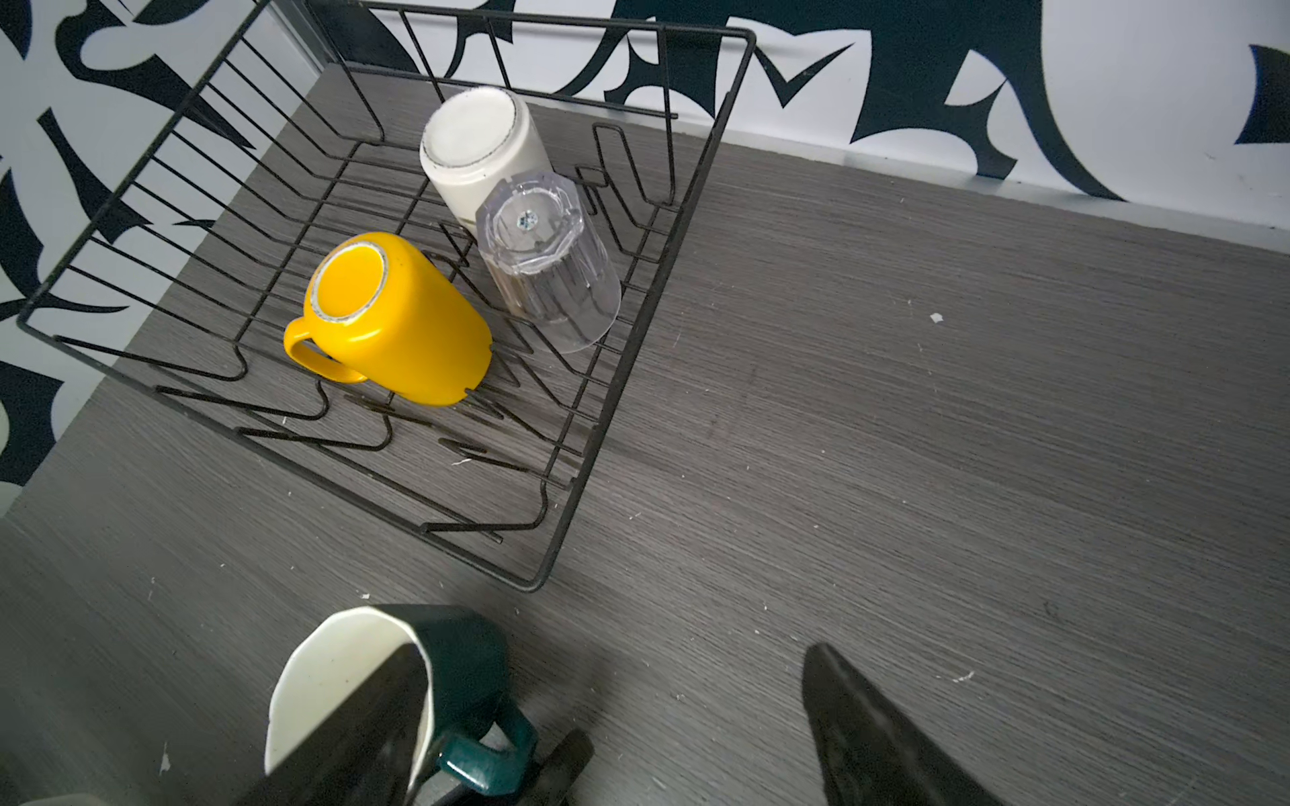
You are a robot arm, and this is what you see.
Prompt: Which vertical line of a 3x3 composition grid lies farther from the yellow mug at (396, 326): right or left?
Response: right

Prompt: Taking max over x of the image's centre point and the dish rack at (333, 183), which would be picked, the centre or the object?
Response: the centre

